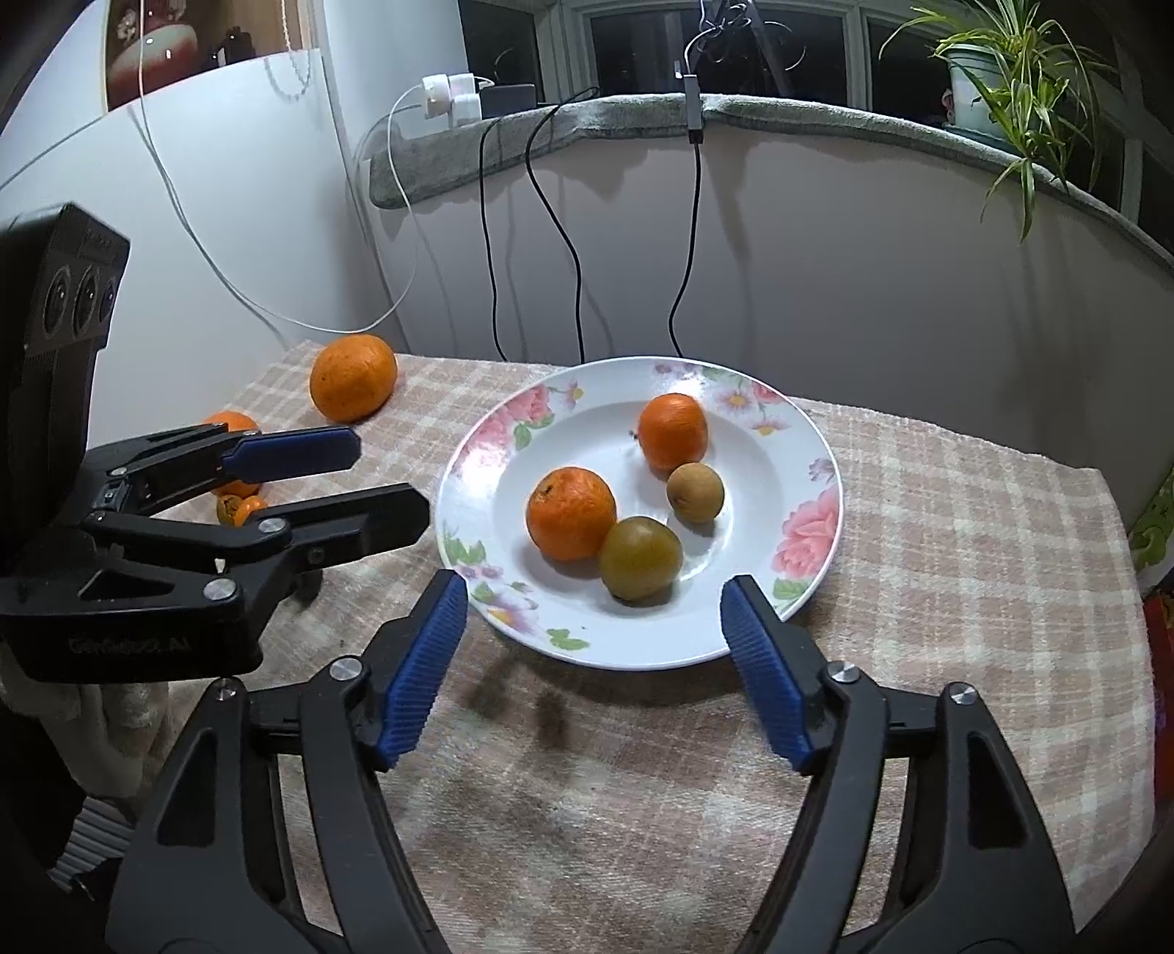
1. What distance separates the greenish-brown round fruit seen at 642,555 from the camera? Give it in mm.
It's roughly 162 mm from the lens.
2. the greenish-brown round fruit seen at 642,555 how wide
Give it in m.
Around 0.032 m across.
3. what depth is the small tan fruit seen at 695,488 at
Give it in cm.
I'd estimate 18.5 cm.
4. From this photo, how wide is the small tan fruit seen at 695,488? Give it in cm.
Around 2.5 cm across.
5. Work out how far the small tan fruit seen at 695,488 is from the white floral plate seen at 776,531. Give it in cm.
approx 3.9 cm
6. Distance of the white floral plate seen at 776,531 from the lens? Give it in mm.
That's 173 mm.
